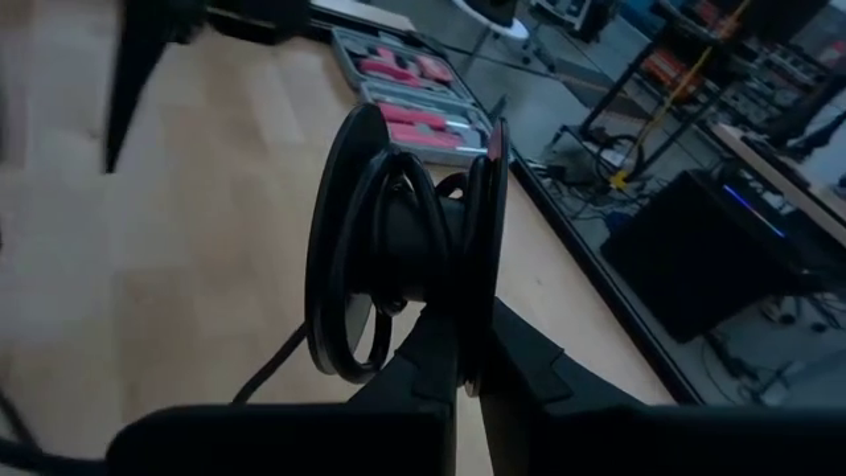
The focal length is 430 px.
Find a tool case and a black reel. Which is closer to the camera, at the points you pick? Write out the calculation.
Tool case: pixel (374, 60), depth ≈ 59.9 cm
Black reel: pixel (406, 238), depth ≈ 10.9 cm
Depths: 10.9 < 59.9
Closer: black reel
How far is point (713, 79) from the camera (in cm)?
236.0
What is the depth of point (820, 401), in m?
2.275
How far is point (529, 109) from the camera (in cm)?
309.9
